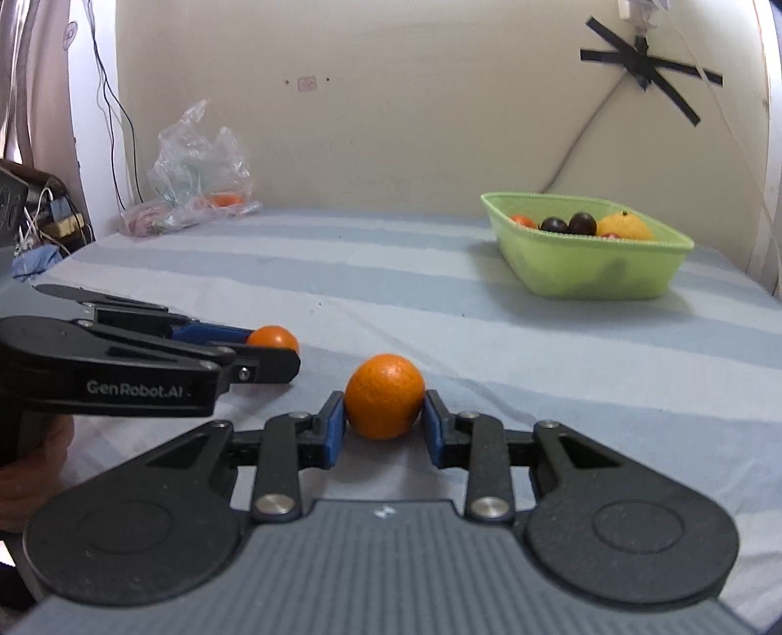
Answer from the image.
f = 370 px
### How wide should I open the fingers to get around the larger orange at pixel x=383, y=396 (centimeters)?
About 3cm.

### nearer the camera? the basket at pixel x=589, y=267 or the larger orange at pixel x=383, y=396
The larger orange.

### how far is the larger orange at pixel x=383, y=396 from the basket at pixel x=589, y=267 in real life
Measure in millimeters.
About 184mm.

